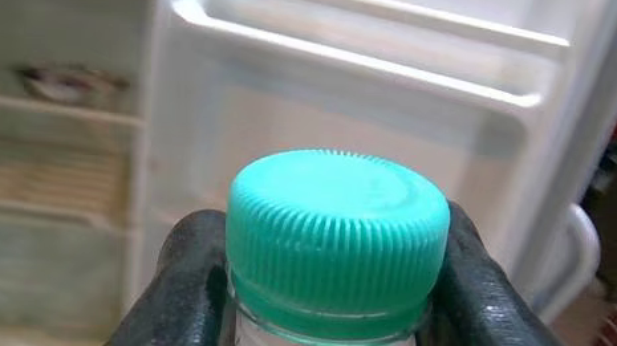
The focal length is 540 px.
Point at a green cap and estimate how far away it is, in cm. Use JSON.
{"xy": [336, 235], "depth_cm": 6.3}
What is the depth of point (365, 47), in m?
0.444
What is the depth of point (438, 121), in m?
0.478
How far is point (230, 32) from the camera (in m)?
0.470
